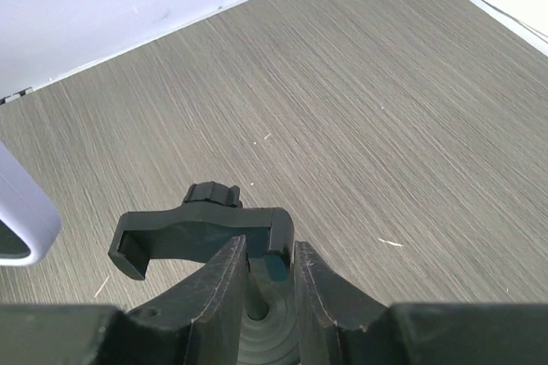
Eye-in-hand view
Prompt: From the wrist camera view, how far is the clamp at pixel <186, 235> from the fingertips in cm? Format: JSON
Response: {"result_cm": 3.7}

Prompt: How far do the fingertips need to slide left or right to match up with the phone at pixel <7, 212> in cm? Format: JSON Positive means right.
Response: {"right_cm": -5.2}

